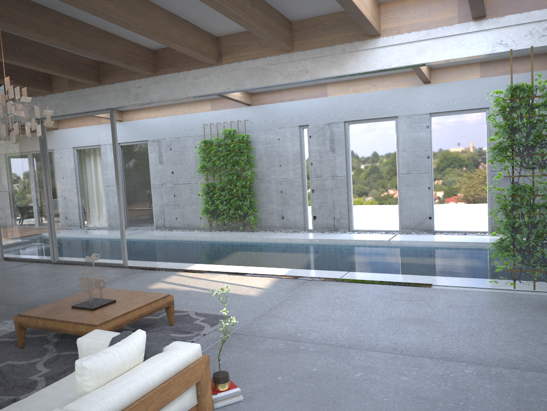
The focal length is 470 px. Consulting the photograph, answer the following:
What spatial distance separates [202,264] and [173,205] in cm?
475

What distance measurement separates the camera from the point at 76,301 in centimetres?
492

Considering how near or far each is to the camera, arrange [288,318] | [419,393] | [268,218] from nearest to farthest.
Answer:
[419,393] < [288,318] < [268,218]

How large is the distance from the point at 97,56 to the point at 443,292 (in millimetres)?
5407

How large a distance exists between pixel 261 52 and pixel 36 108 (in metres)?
3.40

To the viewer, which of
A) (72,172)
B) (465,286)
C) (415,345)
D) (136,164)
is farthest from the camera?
(136,164)

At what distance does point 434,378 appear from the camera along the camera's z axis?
11.5ft

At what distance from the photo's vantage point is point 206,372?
310 centimetres

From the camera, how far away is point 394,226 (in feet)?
33.9

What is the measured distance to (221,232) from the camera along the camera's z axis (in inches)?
467

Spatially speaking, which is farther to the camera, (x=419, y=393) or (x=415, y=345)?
(x=415, y=345)

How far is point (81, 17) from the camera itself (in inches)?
237

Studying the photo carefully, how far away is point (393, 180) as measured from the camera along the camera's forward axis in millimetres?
10249

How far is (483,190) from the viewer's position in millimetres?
9476

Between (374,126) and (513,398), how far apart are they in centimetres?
778

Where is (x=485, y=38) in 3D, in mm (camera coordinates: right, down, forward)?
(2378, -1868, 5318)

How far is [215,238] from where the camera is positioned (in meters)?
11.2

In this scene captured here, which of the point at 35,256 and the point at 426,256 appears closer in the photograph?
the point at 426,256

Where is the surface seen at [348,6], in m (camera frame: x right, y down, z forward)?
(0.77, -2.05, 4.89)

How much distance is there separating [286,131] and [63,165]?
4935 mm

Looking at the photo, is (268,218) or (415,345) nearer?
(415,345)

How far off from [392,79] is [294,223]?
3928 millimetres

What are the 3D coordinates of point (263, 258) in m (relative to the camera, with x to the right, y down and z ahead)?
(-0.19, 0.97, 8.65)
